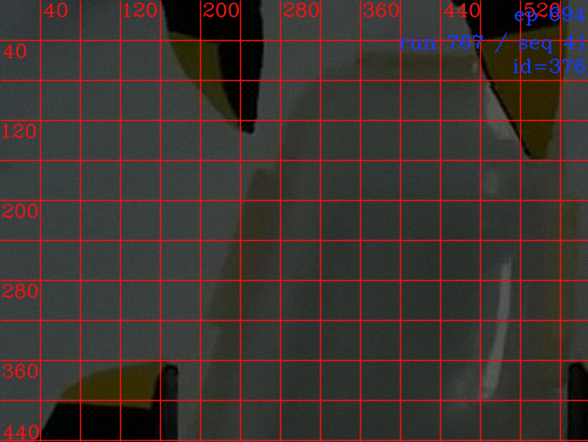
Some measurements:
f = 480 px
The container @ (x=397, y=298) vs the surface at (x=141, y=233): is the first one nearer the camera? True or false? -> true
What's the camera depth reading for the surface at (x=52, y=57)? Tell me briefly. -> The surface at (x=52, y=57) sits 459 millimeters from the camera.
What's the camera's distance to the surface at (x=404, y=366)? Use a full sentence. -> Relative to the camera, the surface at (x=404, y=366) sits at a depth of 203 millimeters.
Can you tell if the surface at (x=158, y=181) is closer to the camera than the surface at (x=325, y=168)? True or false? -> false
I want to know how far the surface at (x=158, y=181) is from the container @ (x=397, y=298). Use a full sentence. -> In the real scene, the surface at (x=158, y=181) and the container @ (x=397, y=298) are separated by 175 millimeters, point to point.
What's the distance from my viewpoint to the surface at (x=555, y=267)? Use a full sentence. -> Measured from the camera, the surface at (x=555, y=267) is 194 millimeters away.
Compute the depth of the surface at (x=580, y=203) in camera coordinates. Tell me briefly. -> The surface at (x=580, y=203) sits 200 millimeters from the camera.
